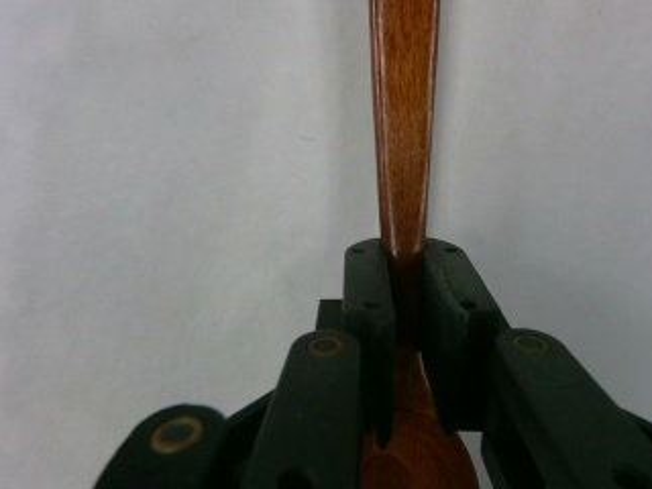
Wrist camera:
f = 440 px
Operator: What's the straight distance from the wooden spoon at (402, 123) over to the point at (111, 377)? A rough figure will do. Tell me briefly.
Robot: Roughly 11 cm.
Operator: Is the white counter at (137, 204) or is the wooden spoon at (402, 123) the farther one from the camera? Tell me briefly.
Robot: The white counter is further.
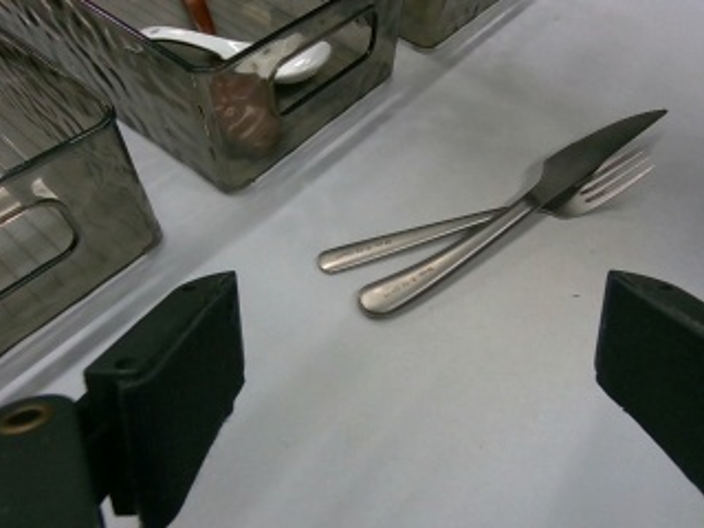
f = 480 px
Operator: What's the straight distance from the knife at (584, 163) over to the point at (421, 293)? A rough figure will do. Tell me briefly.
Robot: Roughly 13 cm.
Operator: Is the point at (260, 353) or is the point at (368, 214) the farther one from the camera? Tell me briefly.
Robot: The point at (368, 214) is further.
